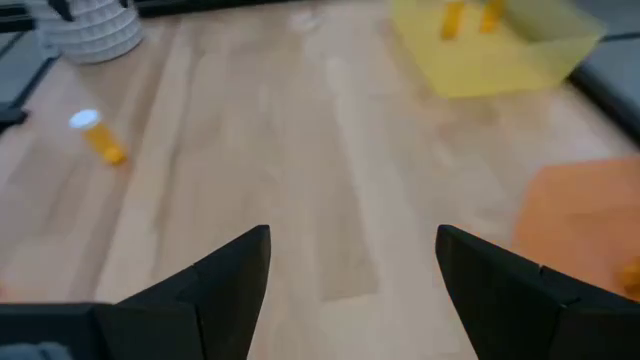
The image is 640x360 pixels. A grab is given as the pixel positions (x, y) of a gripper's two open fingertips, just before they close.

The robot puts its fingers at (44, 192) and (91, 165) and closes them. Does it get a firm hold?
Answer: No

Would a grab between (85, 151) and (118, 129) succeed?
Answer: Yes

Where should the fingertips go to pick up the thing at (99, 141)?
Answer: [[81, 150], [122, 128]]

